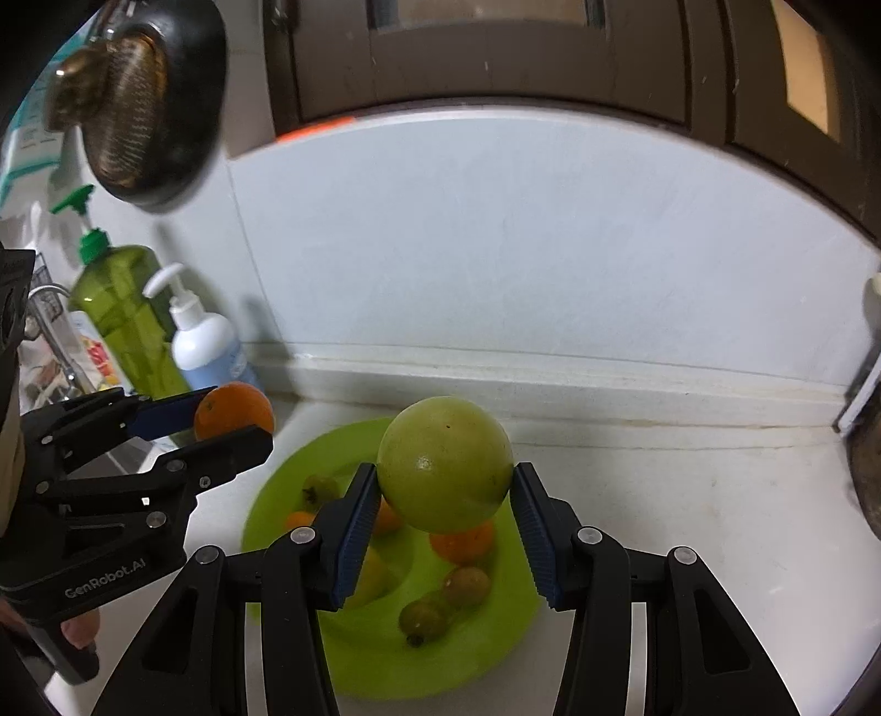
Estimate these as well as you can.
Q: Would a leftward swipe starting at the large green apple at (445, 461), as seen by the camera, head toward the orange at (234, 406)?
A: yes
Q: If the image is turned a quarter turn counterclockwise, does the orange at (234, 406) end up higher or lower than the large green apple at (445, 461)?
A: lower
